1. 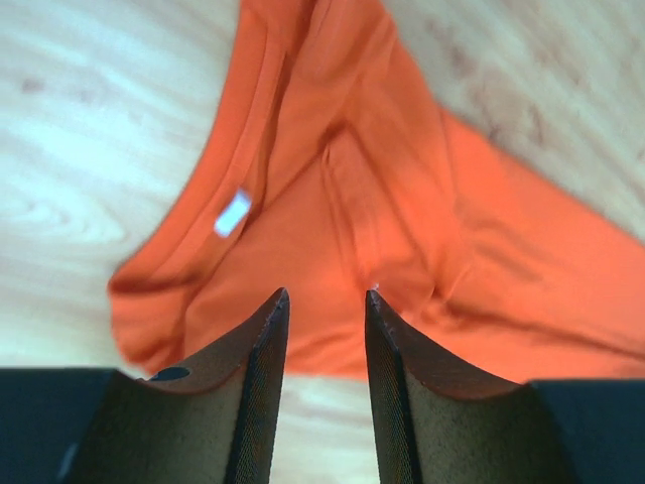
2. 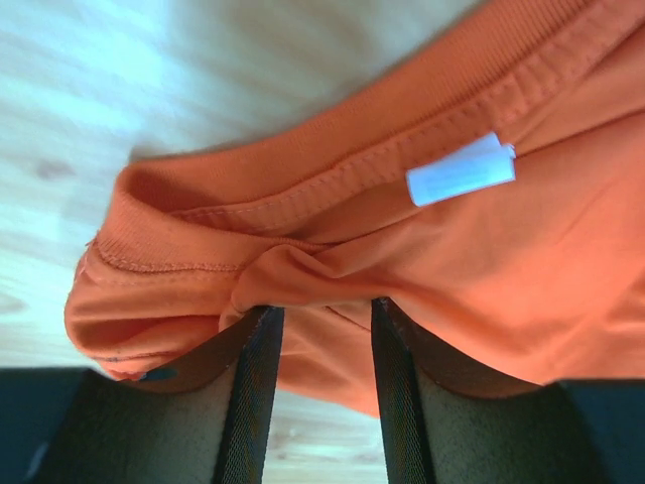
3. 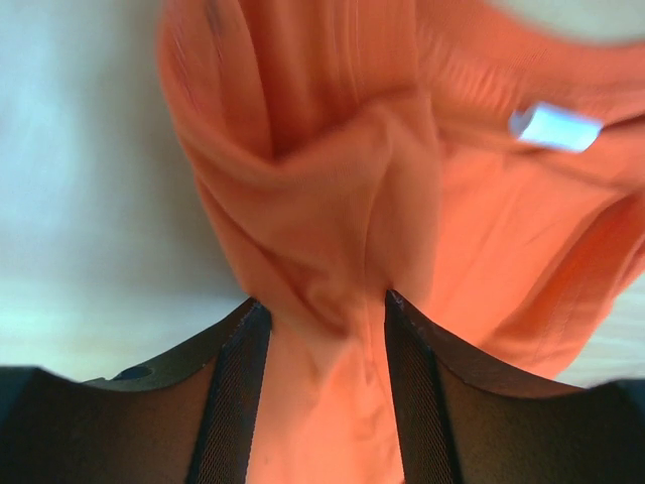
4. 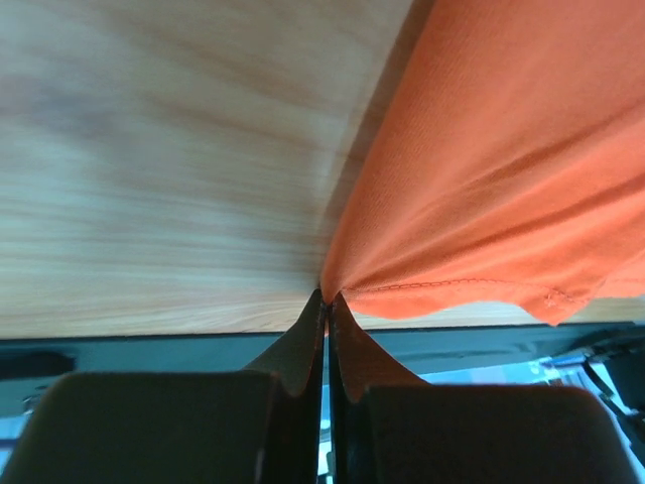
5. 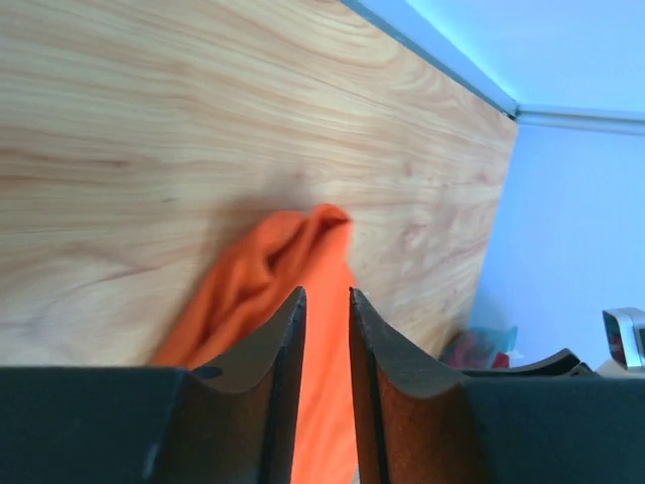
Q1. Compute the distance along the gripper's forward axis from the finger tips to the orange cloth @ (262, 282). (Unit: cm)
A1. 3.5

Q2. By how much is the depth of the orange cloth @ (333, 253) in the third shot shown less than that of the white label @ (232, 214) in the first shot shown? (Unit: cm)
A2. 8.9

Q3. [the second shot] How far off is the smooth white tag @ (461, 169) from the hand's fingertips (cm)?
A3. 6.9

